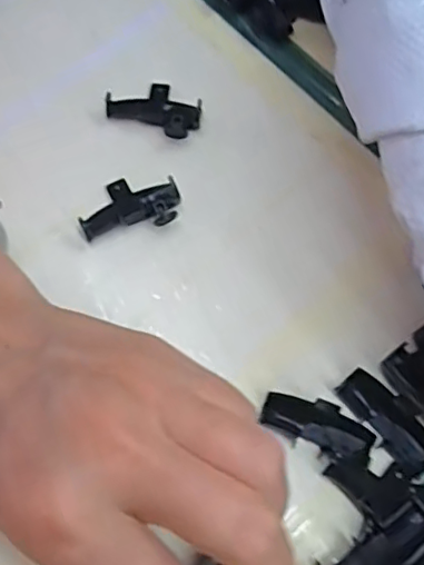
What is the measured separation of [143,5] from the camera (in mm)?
304

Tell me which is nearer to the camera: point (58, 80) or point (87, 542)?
point (87, 542)

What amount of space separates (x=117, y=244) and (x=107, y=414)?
107 millimetres

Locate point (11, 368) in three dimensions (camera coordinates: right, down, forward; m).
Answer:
(-0.056, 0.024, 0.182)

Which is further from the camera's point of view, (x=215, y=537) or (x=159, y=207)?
(x=159, y=207)

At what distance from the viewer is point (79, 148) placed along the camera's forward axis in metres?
0.28

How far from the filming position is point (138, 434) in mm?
169

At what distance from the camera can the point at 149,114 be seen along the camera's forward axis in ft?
0.92

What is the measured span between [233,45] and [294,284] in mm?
121

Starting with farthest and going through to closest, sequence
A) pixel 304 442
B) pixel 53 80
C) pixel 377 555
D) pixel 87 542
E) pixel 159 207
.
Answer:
pixel 53 80 > pixel 159 207 > pixel 304 442 > pixel 377 555 > pixel 87 542

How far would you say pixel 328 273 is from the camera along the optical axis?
259 mm

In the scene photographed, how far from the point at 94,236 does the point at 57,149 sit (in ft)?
0.15

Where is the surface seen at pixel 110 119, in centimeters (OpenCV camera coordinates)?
(-4.5, -7.2, 28.2)

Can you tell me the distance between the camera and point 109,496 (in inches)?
6.38

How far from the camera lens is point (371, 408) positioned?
0.24 m

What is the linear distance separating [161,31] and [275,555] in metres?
0.23

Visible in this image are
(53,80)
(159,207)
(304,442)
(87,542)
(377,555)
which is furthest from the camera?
(53,80)

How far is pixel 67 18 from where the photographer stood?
0.996 ft

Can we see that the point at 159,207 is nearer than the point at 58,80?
Yes

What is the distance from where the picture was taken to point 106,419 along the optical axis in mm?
168

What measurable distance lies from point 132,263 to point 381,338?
10.0cm

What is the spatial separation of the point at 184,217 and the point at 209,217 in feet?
0.04

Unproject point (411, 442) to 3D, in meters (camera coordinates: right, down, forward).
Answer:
(0.071, 0.057, 0.238)
